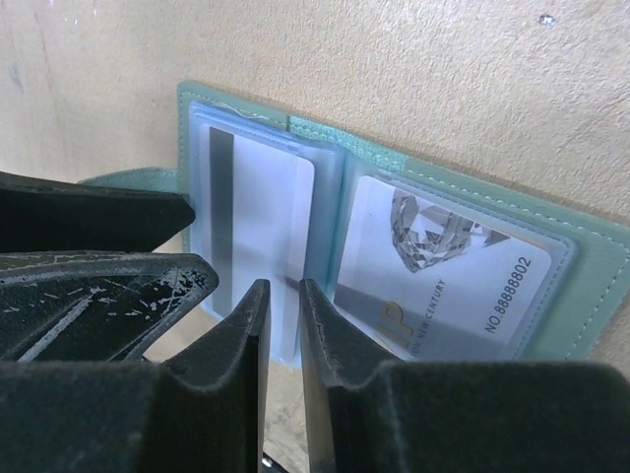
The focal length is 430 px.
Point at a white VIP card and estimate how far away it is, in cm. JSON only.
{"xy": [444, 278], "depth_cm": 12.0}
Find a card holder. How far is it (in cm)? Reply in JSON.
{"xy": [586, 253], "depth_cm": 10.1}
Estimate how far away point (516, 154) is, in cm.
10.4
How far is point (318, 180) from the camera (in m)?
0.137
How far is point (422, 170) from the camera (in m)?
0.119
